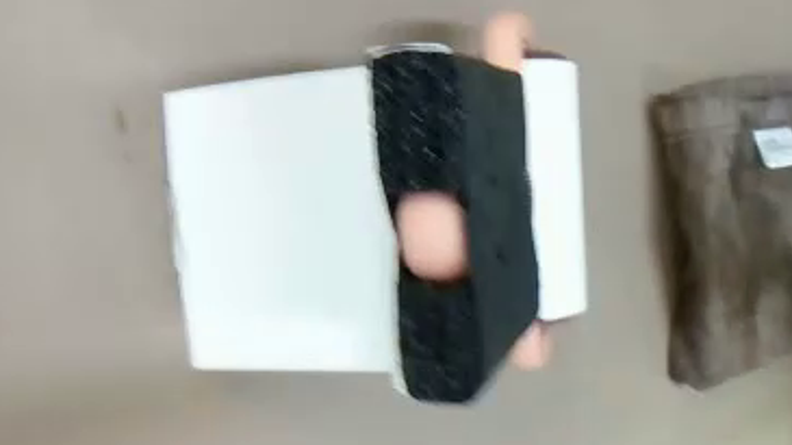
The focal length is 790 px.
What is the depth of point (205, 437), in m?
0.292
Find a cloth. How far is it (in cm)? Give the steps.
Position in the image: (760, 278)
Opposite edges: (740, 80), (764, 365)
Apparent size = sqrt((764 - 740)**2 + (365 - 80)**2) = 286 px
True size ~ 17.2 cm
Distance = focal length * true size / apparent size = 790 * 17.2 / 286 = 47.5 cm
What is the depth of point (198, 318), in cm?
27.8
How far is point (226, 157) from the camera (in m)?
0.263
